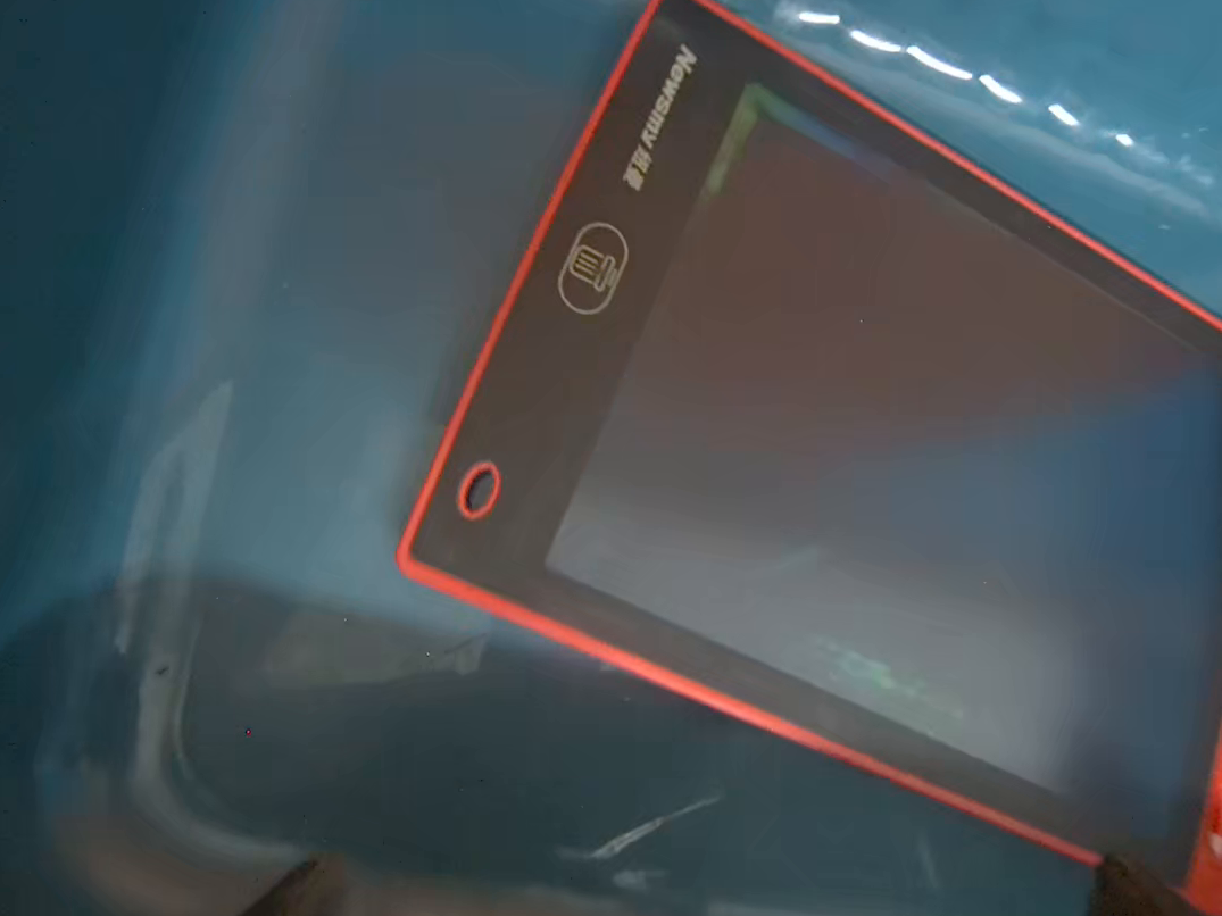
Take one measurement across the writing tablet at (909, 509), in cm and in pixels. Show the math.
Real size ≈ 14.1 cm
Opposite edges: (805, 745), (1042, 211)
Apparent size = √((1042 - 805)² + (745 - 211)²) = 584 px
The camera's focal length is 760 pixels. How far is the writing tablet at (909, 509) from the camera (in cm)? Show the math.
Distance = focal length × real size / apparent size = 760 × 14.1 / 584 = 18.3 cm
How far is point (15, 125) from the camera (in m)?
0.111
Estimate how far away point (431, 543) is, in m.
0.154
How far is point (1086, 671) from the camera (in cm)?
19.8
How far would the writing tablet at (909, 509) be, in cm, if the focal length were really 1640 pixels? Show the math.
Distance = focal length × real size / apparent size = 1640 × 14.1 / 584 = 39.6 cm
